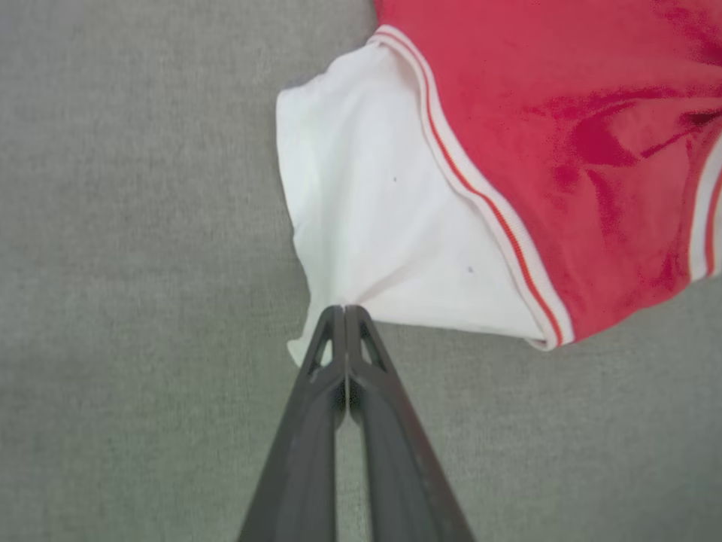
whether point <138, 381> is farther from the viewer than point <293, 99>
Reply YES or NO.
NO.
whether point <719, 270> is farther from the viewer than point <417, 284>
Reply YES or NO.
YES.
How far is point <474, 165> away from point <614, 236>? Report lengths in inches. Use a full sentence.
Measured in 3D, the distance from point <474, 165> to point <614, 236> is 3 inches.
